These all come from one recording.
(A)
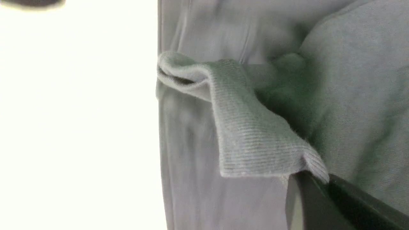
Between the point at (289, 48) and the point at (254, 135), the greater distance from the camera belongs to the point at (289, 48).
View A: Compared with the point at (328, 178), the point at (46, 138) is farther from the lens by 12.3 cm.
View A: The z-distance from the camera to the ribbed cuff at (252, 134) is 10.6 cm.
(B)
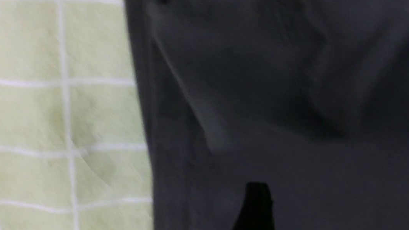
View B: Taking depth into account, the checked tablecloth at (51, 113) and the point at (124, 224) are 8.6 cm apart.
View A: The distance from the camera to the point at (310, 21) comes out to 20.8 cm.
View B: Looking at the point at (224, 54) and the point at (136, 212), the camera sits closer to the point at (224, 54).
